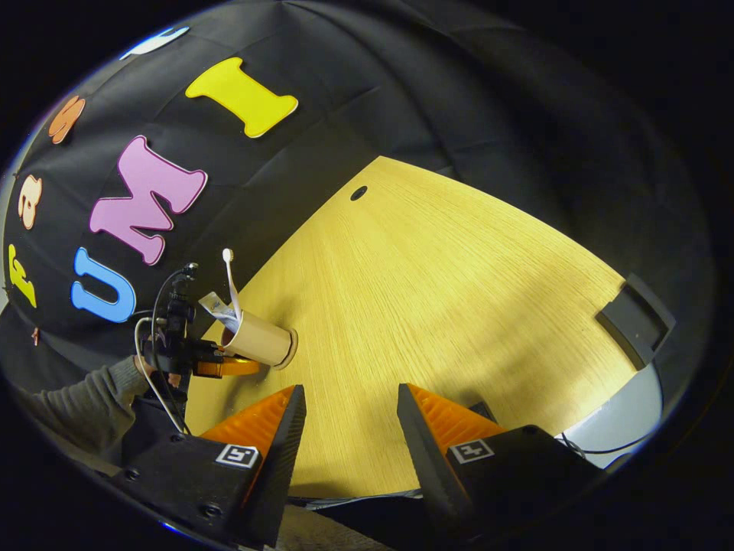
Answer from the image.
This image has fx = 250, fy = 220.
Q: depth of the yellow wooden table located at (459, 291)
Report lengths in inches.
A: Around 10.0 in.
Q: Can you tell how far the surface at (226, 203) is from the camera? Report lengths in inches.
A: I'd say 23.0 in.
Q: Measure the surface at (420, 223) to the yellow wooden table located at (459, 291), straight line. Report lengths in inches.
A: Approximately 6.0 in.
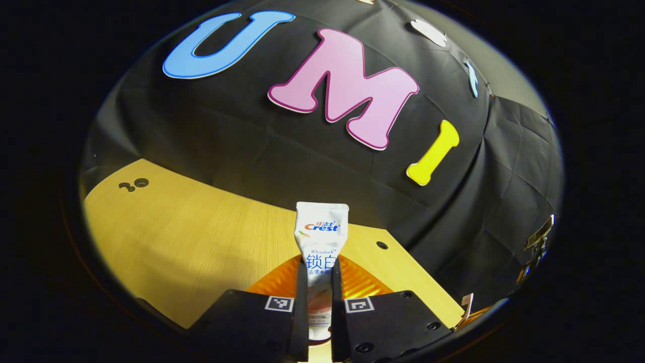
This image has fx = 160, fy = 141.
Q: depth of the surface at (384, 261)
Report lengths in inches.
A: Around 17.2 in.
Q: Can you tell how far the toothpaste located at (322, 237) is from the camera? Report lengths in inches.
A: I'd say 5.0 in.
Q: Measure the toothpaste located at (322, 237) to the surface at (322, 72), straight line. Report lengths in inches.
A: Approximately 15.6 in.
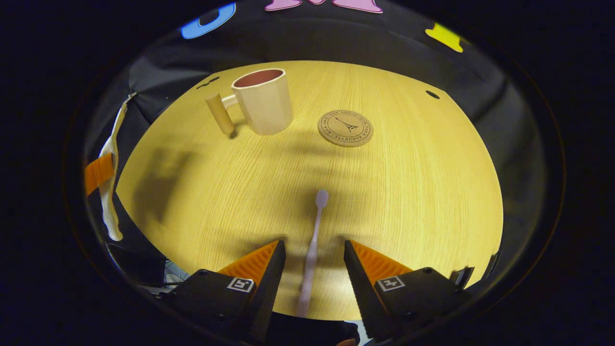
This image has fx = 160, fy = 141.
Q: depth of the pale pink toothbrush located at (314, 236)
Report lengths in inches.
A: Around 6.0 in.
Q: Can you tell how far the surface at (337, 210) is from the camera? Report lengths in inches.
A: I'd say 6.6 in.
Q: Measure the pale pink toothbrush located at (314, 236) to the surface at (296, 253), straight line. Report lengths in inches.
A: Approximately 1.2 in.
